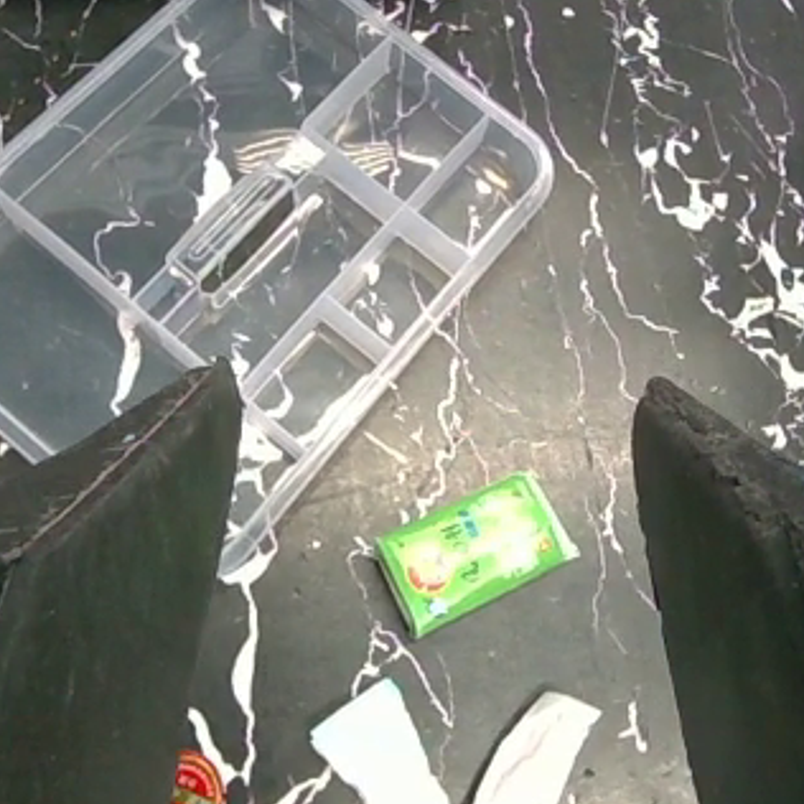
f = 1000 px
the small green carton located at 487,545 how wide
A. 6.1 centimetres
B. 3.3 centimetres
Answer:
B
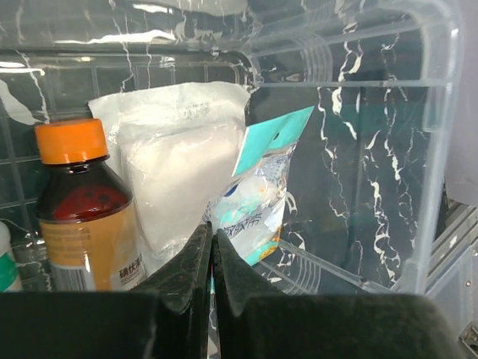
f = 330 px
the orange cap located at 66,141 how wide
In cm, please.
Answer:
1.7 centimetres
